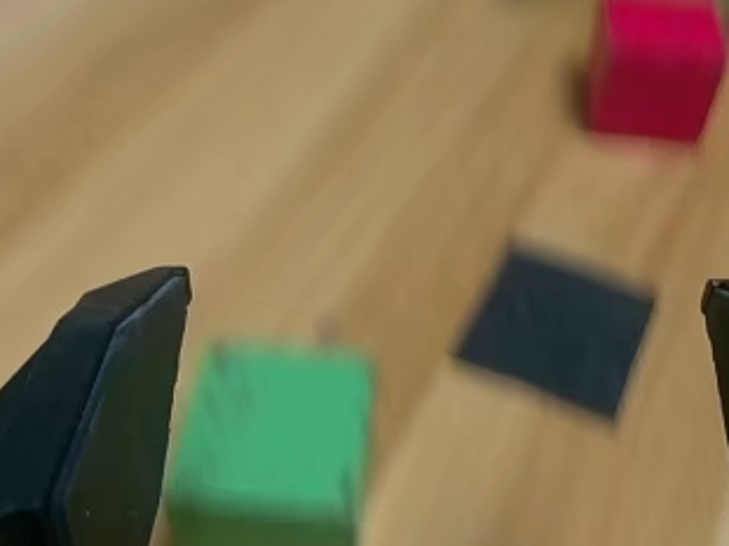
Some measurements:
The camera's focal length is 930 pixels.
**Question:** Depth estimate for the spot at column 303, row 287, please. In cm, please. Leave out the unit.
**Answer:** 27.7

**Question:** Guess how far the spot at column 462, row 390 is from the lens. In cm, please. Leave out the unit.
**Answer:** 25.3

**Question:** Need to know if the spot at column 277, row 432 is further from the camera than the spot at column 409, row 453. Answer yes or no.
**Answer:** No.

